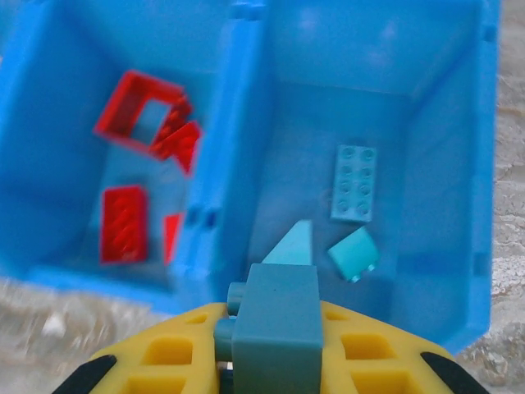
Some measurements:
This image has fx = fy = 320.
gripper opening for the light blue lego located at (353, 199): 3.2cm
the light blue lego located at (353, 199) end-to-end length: 6.3cm
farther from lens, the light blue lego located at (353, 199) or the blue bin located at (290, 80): the blue bin
